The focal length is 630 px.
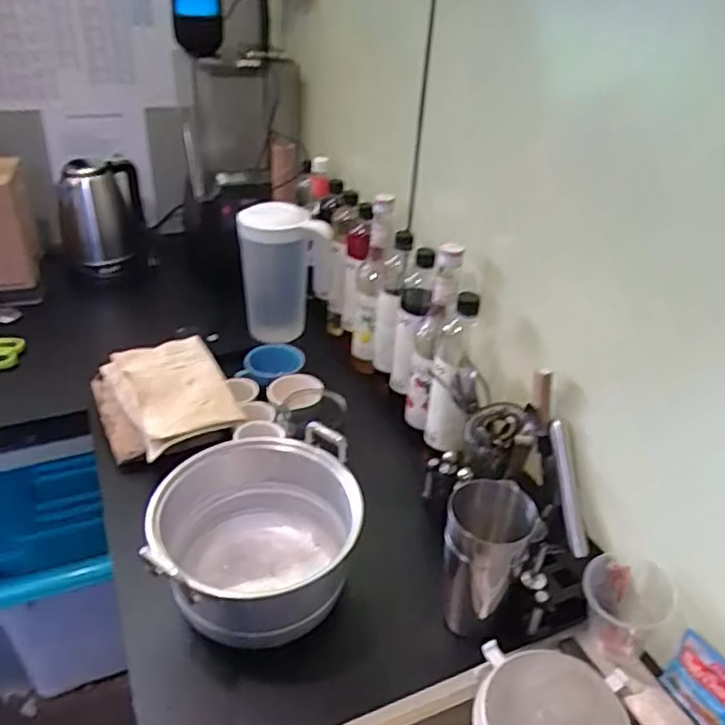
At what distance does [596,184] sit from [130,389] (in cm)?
72.0

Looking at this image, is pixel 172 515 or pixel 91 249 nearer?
pixel 172 515

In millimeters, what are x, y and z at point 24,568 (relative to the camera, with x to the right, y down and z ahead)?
(-696, 423, 1291)

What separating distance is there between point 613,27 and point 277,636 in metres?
1.163

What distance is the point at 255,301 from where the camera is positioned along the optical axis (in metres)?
1.190

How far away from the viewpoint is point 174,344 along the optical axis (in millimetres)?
986

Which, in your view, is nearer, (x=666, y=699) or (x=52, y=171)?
(x=666, y=699)

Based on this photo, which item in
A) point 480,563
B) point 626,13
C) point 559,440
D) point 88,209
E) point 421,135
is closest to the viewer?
point 480,563

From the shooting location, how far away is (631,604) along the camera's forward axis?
68.4 centimetres

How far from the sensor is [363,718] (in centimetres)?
62.0

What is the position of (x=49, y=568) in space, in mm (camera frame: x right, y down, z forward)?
(-634, 417, 1272)

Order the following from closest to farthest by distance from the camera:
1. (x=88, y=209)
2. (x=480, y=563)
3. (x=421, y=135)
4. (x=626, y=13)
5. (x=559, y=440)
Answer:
(x=480, y=563), (x=559, y=440), (x=421, y=135), (x=626, y=13), (x=88, y=209)

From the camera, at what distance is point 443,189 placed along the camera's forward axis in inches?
41.79

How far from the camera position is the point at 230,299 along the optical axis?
1.381 metres

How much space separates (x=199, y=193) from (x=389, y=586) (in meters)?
0.898

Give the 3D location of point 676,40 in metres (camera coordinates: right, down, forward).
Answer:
(0.616, -0.631, 1.229)

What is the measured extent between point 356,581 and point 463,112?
2.467ft

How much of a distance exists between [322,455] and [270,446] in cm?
7.5

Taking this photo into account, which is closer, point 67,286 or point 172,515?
point 172,515

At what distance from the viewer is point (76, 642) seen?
1.513m

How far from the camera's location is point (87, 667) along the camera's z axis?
5.037 feet

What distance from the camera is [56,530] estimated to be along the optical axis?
4.429ft

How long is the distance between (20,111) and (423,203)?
842mm
